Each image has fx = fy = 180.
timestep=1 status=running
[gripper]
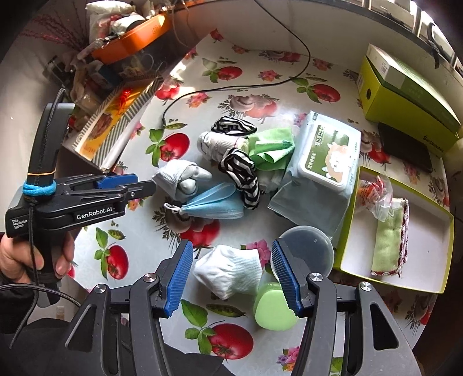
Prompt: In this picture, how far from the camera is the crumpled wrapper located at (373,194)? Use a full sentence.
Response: The camera sees the crumpled wrapper located at (373,194) at a depth of 19cm.

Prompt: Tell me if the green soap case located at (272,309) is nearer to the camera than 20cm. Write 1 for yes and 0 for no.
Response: 1

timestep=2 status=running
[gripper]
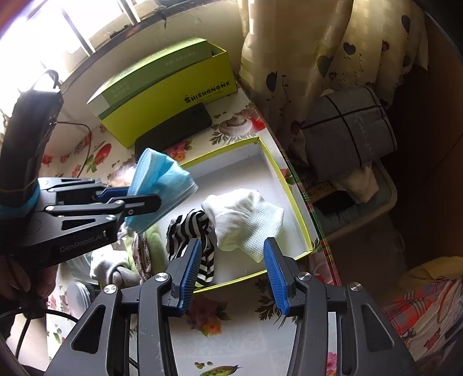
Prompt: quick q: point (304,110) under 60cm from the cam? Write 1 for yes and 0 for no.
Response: 1

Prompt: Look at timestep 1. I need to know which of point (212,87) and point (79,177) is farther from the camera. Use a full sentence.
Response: From the camera's viewpoint, the farther of point (212,87) and point (79,177) is point (212,87).

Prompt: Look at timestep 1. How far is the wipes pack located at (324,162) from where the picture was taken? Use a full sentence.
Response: The z-distance from the camera to the wipes pack located at (324,162) is 19cm.

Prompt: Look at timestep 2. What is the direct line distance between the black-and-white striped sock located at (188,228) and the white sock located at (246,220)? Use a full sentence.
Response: The straight-line distance between the black-and-white striped sock located at (188,228) and the white sock located at (246,220) is 6cm.

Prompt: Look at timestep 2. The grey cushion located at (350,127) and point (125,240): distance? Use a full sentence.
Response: The distance from the grey cushion located at (350,127) to point (125,240) is 57cm.

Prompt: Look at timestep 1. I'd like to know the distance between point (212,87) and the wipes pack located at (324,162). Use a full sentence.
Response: The straight-line distance between point (212,87) and the wipes pack located at (324,162) is 33cm.

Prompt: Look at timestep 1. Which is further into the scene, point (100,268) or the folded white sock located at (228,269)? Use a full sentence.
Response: Of point (100,268) and the folded white sock located at (228,269), the more remote from the camera is point (100,268).

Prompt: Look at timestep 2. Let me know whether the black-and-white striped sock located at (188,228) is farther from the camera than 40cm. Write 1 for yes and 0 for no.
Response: 0

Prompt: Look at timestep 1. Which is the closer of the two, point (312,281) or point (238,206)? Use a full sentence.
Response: Of point (312,281) and point (238,206), nearest the camera position is point (312,281).

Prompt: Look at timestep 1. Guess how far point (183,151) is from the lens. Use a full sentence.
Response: The z-distance from the camera to point (183,151) is 32cm.

